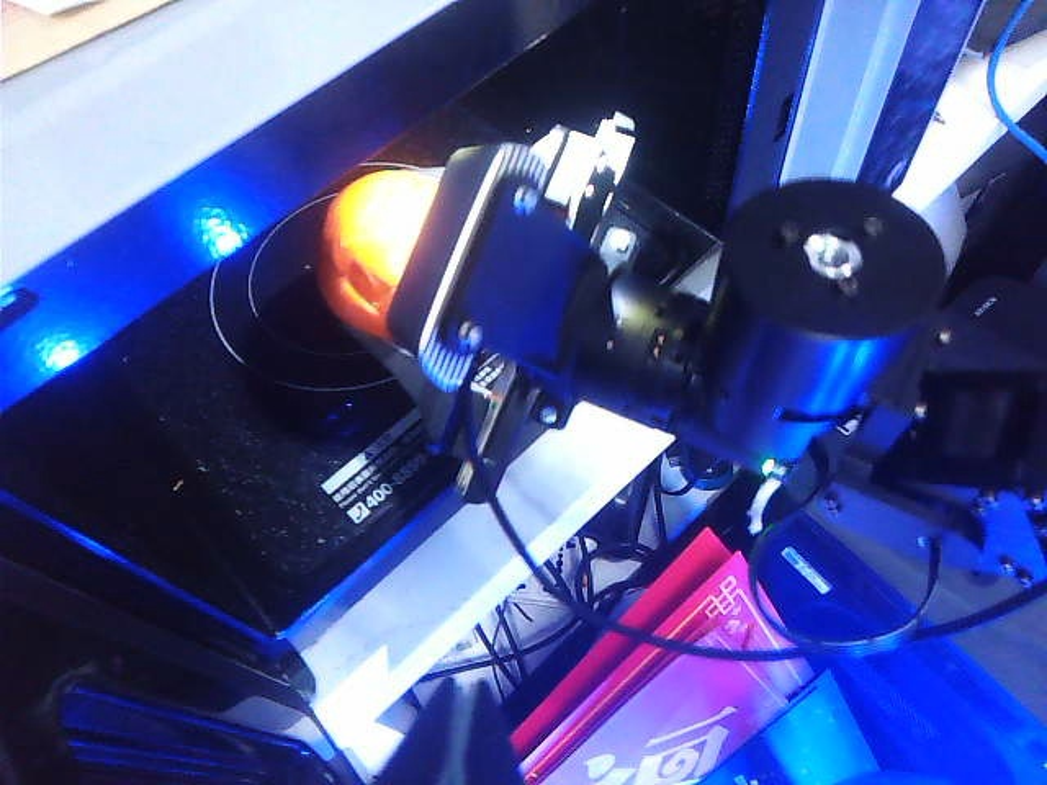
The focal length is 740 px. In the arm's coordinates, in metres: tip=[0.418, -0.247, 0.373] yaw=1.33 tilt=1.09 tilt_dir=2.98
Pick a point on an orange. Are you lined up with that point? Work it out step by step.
Orange: pixel (373, 246)
Where the gripper would land if lowered straight down: below the image
Error right in the image ≈ -0.079 m
Error up in the image ≈ 0.199 m
Image right, in the arm's axes = (cos(yaw), sin(yaw)) = (cos(1.33), sin(1.33)) = (0.238, 0.971)
Image up, in the arm's axes = (-sin(yaw), cos(yaw)) = (-0.971, 0.238)
Move = error right · image right + error up · image up = -0.079 · (0.238, 0.971) + 0.199 · (-0.971, 0.238) = (-0.212, -0.029) m
New position = tip + move = (0.418, -0.247) + (-0.212, -0.029) = (0.206, -0.276) m
Distance to move = √((-0.212)² + (-0.029)²) = 0.214 m
Lined up (within 0.02 m)? 0.214 ≥ 0.02, so no
